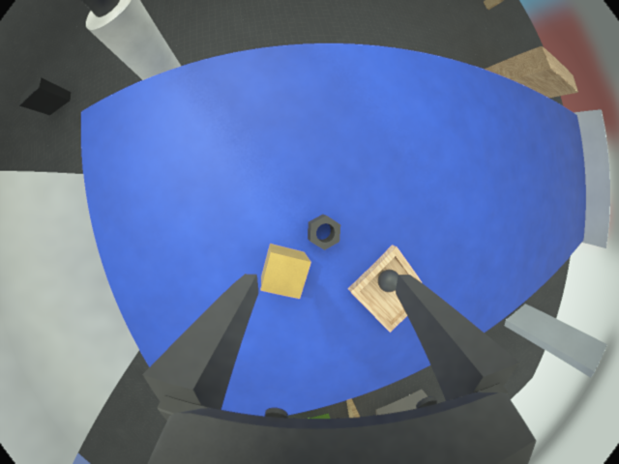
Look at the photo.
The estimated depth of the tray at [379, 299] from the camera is 29 centimeters.
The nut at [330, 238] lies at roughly 25 centimeters from the camera.
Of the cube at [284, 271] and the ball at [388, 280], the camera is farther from the ball.
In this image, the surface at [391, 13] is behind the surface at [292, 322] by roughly 79 centimeters.
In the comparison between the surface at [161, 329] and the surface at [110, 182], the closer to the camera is the surface at [110, 182].
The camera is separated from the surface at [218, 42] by 94 centimeters.
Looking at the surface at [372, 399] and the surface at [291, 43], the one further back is the surface at [372, 399].
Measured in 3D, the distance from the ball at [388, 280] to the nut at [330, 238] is 8 centimeters.
